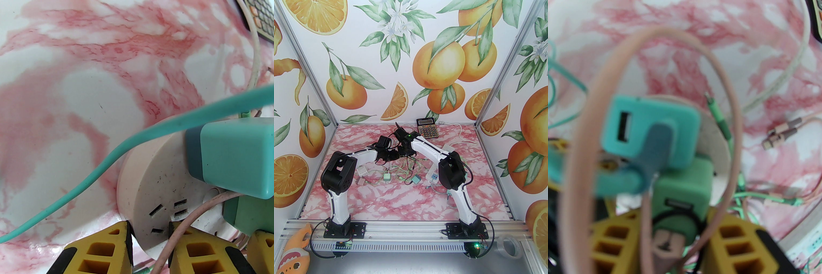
### What's the distance from my viewpoint to the teal plug @ <241, 156>?
About 59 millimetres.

### Is the green plug @ <262, 213> on the gripper's right or left side?
I'm going with right.

### quick check: the teal plug @ <241, 156> left or right of the tool tip
Easy: right.

### Required end-effector translation to the round pinkish-white socket @ <154, 183>?
Move the gripper 8 millimetres to the right, 26 millimetres up and 3 millimetres forward.

